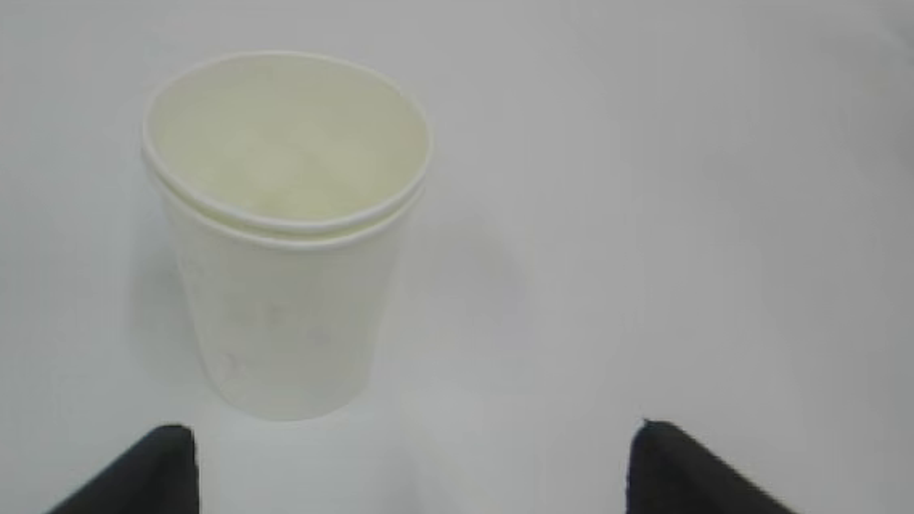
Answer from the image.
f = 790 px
What's the straight-line gap from fingertip to the paper cup seen at (x=289, y=235)? Answer in centimetres. Just the number.
7
